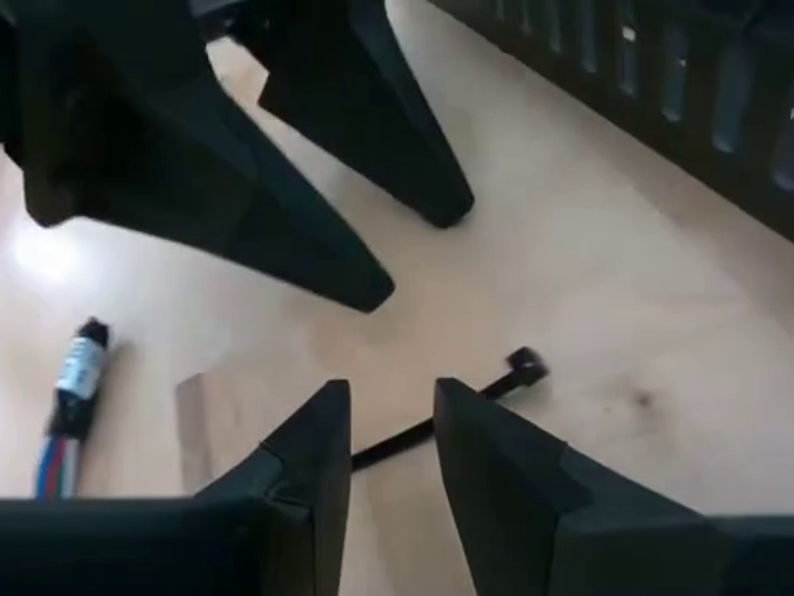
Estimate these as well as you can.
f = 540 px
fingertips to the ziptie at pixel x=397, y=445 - 16 mm
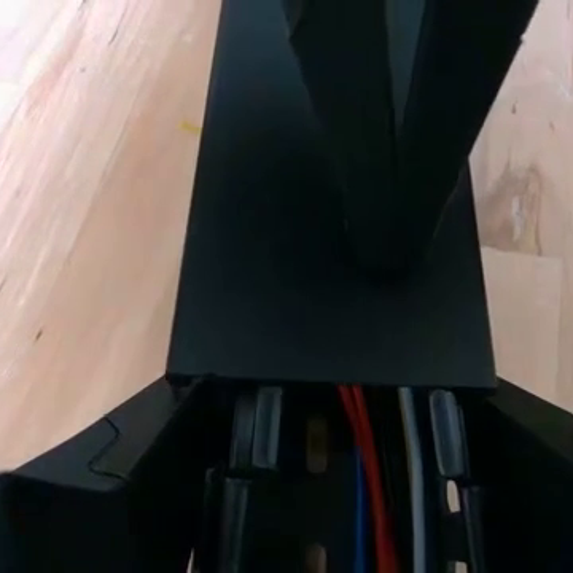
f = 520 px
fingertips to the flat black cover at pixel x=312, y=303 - 27 mm
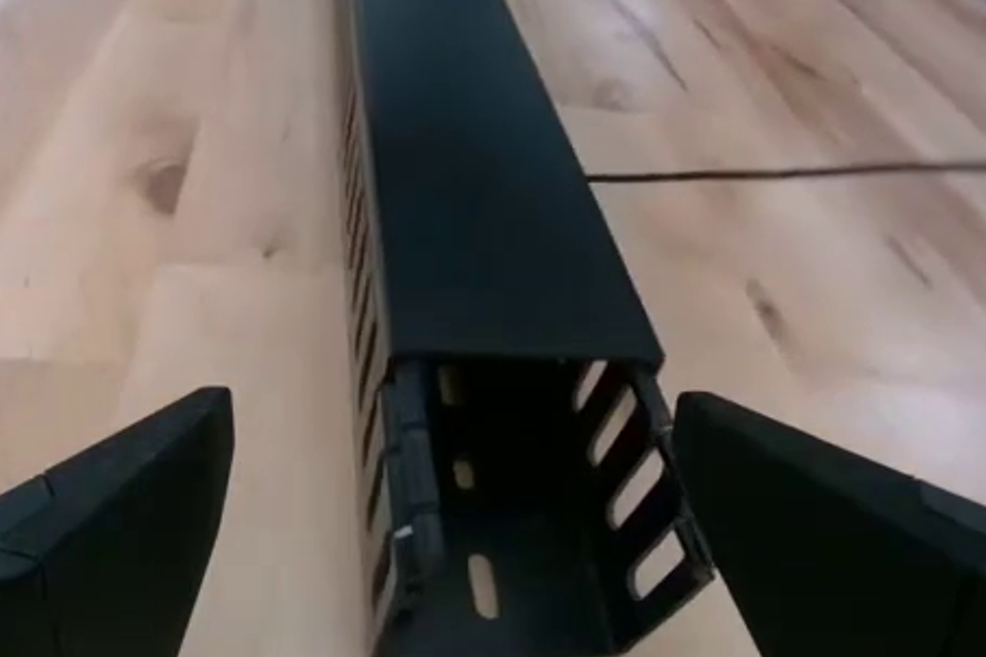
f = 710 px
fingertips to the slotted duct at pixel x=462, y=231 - 49 mm
